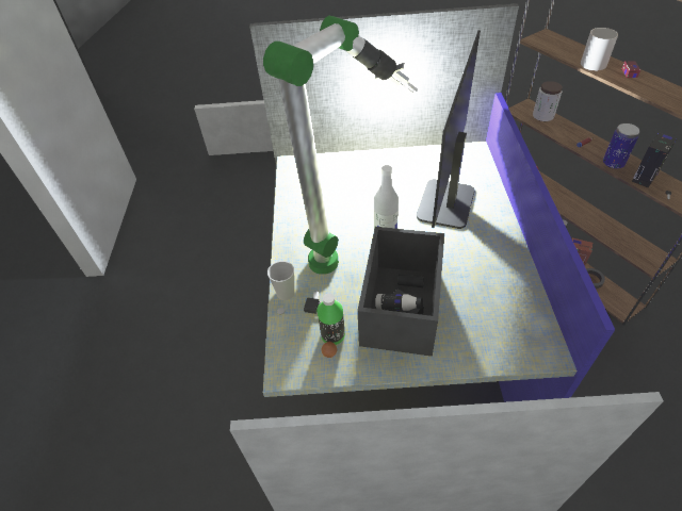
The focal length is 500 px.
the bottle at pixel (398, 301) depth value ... 1.35 meters
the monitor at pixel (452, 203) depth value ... 1.69 meters
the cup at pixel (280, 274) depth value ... 1.50 meters
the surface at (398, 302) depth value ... 1.35 meters
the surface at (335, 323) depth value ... 1.31 meters
